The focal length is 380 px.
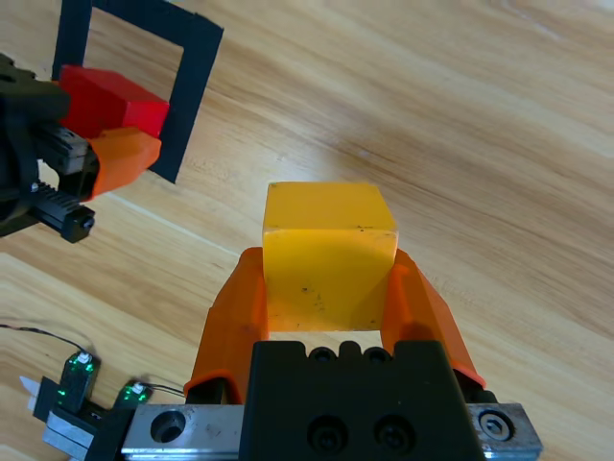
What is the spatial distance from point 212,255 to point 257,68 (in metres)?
0.128

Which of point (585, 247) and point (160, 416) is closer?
point (160, 416)

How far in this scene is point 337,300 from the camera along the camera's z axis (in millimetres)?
132

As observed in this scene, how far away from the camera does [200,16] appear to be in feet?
0.715

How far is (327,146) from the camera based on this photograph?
23.0cm

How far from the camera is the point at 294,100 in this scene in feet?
0.736

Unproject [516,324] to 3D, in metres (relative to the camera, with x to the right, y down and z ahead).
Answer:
(0.139, 0.057, 0.247)

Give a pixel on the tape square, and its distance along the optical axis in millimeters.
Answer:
(196,77), 229 millimeters

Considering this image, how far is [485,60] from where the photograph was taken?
0.201 m

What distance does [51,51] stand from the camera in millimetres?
240

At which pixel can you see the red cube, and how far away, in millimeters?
(110, 101), 192 millimeters

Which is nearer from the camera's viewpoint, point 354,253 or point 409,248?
point 354,253

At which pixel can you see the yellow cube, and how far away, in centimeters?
[327,254], 12.3 centimeters

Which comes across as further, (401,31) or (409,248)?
(409,248)

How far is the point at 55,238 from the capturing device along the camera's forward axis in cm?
28.7

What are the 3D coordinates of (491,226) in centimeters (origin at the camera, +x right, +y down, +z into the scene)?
(11.3, -0.8, 22.9)

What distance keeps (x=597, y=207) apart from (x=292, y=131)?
0.605ft

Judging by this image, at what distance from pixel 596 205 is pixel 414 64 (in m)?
0.132

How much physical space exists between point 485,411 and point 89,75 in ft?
0.745

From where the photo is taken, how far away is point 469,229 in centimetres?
23.2
